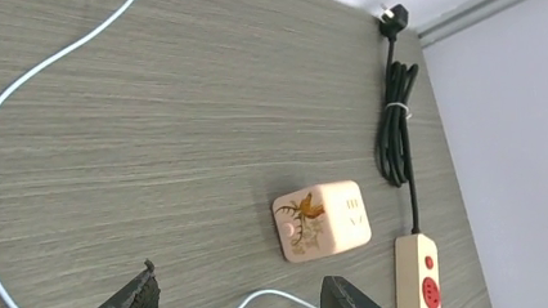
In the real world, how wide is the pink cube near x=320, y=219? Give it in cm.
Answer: 7.6
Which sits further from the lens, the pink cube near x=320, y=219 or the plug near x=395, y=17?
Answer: plug
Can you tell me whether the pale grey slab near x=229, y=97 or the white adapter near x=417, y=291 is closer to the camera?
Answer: pale grey slab
